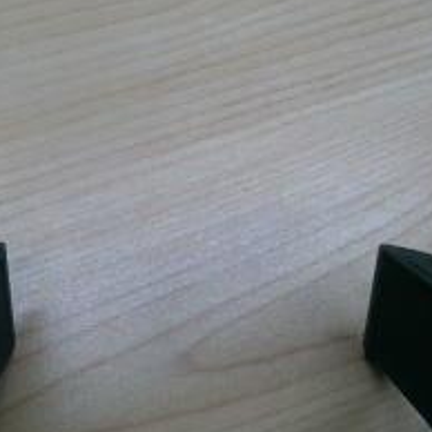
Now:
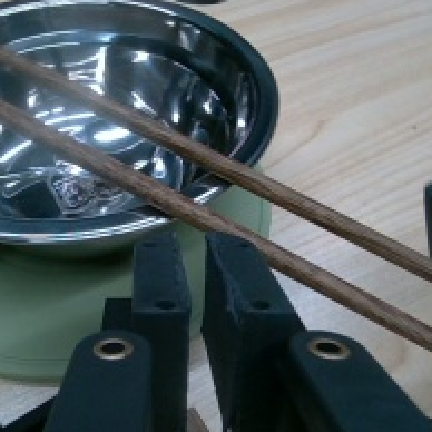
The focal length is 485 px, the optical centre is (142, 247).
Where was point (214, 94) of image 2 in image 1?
out of view
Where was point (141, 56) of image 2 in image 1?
out of view
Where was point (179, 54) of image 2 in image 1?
out of view
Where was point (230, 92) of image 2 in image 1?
out of view
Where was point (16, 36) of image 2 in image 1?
out of view
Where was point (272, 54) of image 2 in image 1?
out of view
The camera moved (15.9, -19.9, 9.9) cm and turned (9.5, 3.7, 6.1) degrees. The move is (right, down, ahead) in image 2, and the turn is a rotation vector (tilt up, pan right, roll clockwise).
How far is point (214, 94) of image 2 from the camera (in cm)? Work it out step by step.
Match in image 1: out of view, so can't triangulate
Depth by eye ≈ 18.6 cm
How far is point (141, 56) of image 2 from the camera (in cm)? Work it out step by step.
Match in image 1: out of view, so can't triangulate
Depth by eye ≈ 20.5 cm
